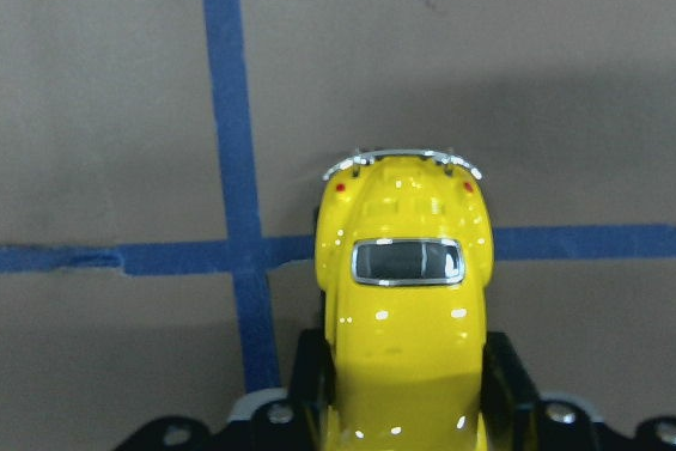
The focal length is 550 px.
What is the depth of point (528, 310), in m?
0.17
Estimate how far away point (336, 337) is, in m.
0.13
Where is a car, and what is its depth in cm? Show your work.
Location: (405, 244)
Edges: (324, 300), (483, 300)
Span in the image = 483 - 324 = 159 px
True span ≈ 3.8 cm
Depth = focal length · true span / span in the image = 550 · 3.8 / 159 = 13.1 cm
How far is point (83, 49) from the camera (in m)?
0.16
